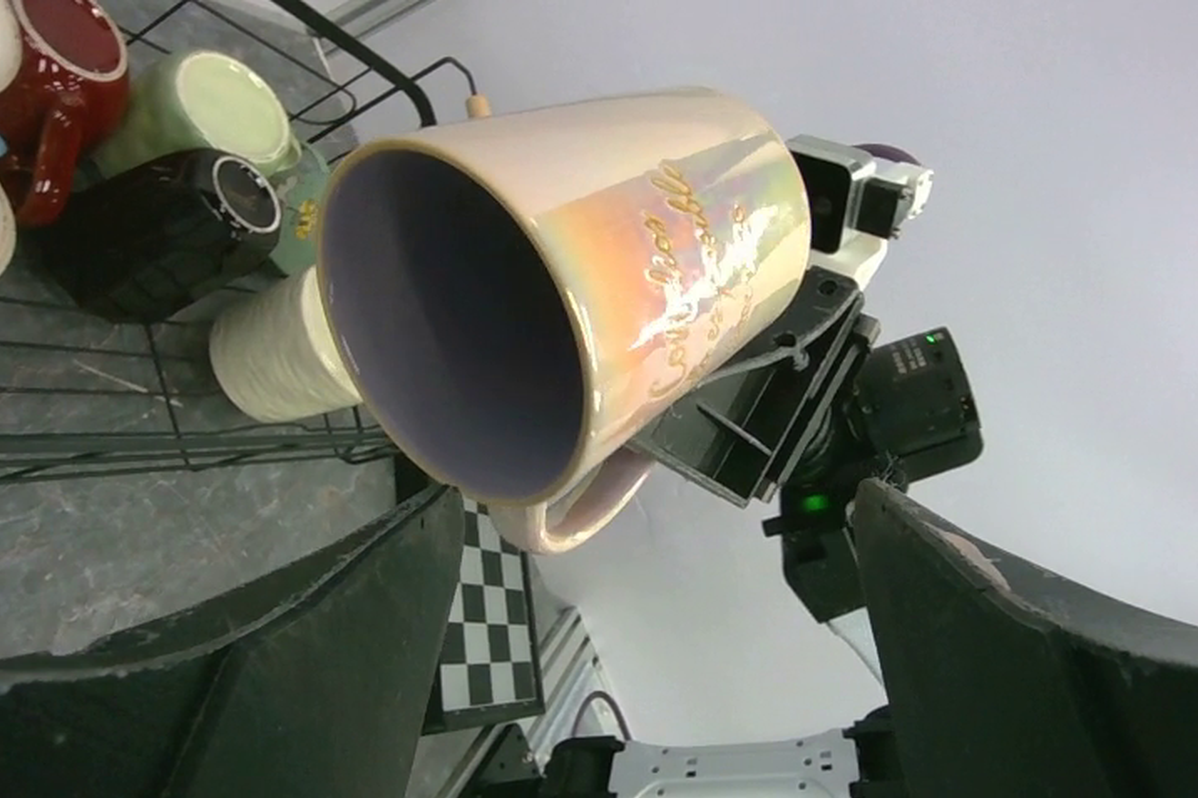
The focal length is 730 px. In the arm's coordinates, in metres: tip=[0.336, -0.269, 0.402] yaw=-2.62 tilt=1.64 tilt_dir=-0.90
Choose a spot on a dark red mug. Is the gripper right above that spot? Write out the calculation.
Dark red mug: at (59, 109)
Going straight down, the gripper lands: left of the picture
Error right in the picture ≈ -0.120 m (measured parallel to the ground, though from here the point appears right of the landing spot)
Error up in the picture ≈ 0.285 m
Picture right, in the arm's axes = (cos(yaw), sin(yaw)) = (cos(-2.62), sin(-2.62)) = (-0.867, -0.498)
Picture up, in the arm's axes = (-sin(yaw), cos(yaw)) = (0.498, -0.867)
Move = error right · picture right + error up · picture up = -0.120 · (-0.867, -0.498) + 0.285 · (0.498, -0.867) = (0.246, -0.187) m
Target = tip + move = (0.336, -0.269) + (0.246, -0.187) = (0.582, -0.456) m
Distance to move = √(0.246² + (-0.187)²) = 0.309 m
Lined up (within 0.02 m)? 0.309 ≥ 0.02, so no
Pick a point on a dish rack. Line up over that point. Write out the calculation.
Dish rack: at (82, 397)
Going straight down, the gripper lands: left of the picture
Error right in the picture ≈ -0.002 m
Error up in the picture ≈ 0.227 m
Picture right, in the arm's axes = (cos(yaw), sin(yaw)) = (cos(-2.62), sin(-2.62)) = (-0.867, -0.498)
Picture up, in the arm's axes = (-sin(yaw), cos(yaw)) = (0.498, -0.867)
Move = error right · picture right + error up · picture up = -0.002 · (-0.867, -0.498) + 0.227 · (0.498, -0.867) = (0.115, -0.196) m
Target = tip + move = (0.336, -0.269) + (0.115, -0.196) = (0.451, -0.465) m
Distance to move = √(0.115² + (-0.196)²) = 0.227 m
Lined up before moving (within 0.02 m)? 0.227 ≥ 0.02, so no
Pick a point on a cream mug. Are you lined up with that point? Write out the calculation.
Cream mug: at (566, 243)
Going straight down, the gripper lands: left of the picture
Error right in the picture ≈ -0.049 m (measured parallel to the ground, though from here the point appears right of the landing spot)
Error up in the picture ≈ 0.021 m
Picture right, in the arm's axes = (cos(yaw), sin(yaw)) = (cos(-2.62), sin(-2.62)) = (-0.867, -0.498)
Picture up, in the arm's axes = (-sin(yaw), cos(yaw)) = (0.498, -0.867)
Move = error right · picture right + error up · picture up = -0.049 · (-0.867, -0.498) + 0.021 · (0.498, -0.867) = (0.053, 0.006) m
Target = tip + move = (0.336, -0.269) + (0.053, 0.006) = (0.389, -0.263) m
Distance to move = √(0.053² + 0.006²) = 0.053 m
Lined up (within 0.02 m)? 0.053 ≥ 0.02, so no
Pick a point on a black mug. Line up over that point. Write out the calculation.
Black mug: at (166, 233)
Going straight down, the gripper lands: left of the picture
Error right in the picture ≈ -0.050 m (measured parallel to the ground, though from here the point appears right of the landing spot)
Error up in the picture ≈ 0.265 m
Picture right, in the arm's axes = (cos(yaw), sin(yaw)) = (cos(-2.62), sin(-2.62)) = (-0.867, -0.498)
Picture up, in the arm's axes = (-sin(yaw), cos(yaw)) = (0.498, -0.867)
Move = error right · picture right + error up · picture up = -0.050 · (-0.867, -0.498) + 0.265 · (0.498, -0.867) = (0.175, -0.205) m
Target = tip + move = (0.336, -0.269) + (0.175, -0.205) = (0.511, -0.474) m
Distance to move = √(0.175² + (-0.205)²) = 0.270 m
Lined up before moving (within 0.02 m)? 0.270 ≥ 0.02, so no
